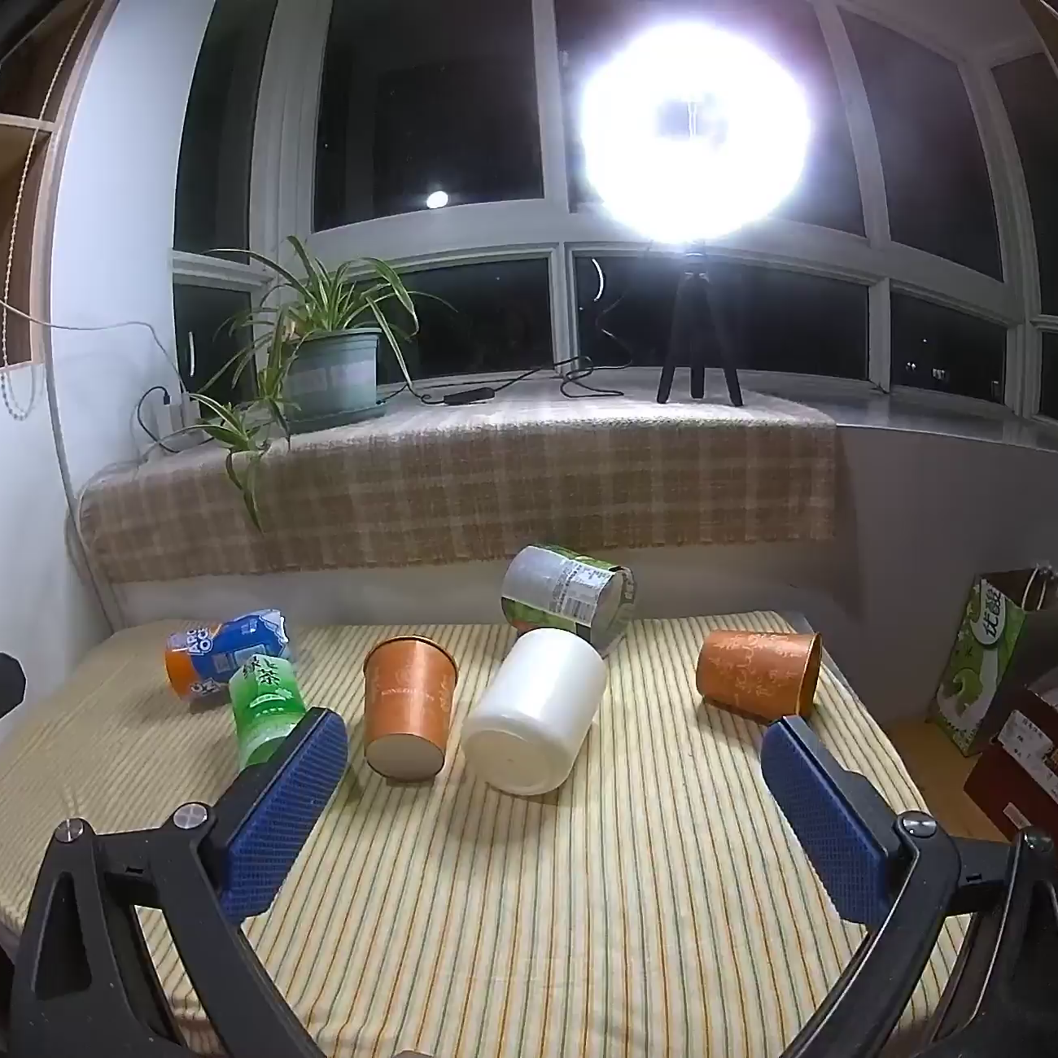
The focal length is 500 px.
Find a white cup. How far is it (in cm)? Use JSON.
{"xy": [521, 740], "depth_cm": 27.1}
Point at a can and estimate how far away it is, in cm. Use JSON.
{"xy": [204, 655], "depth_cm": 35.8}
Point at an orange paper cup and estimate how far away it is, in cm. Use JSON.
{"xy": [408, 670], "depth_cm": 32.7}
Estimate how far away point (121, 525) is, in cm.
46.2
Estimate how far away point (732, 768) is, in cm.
30.3
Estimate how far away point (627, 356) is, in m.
1.15
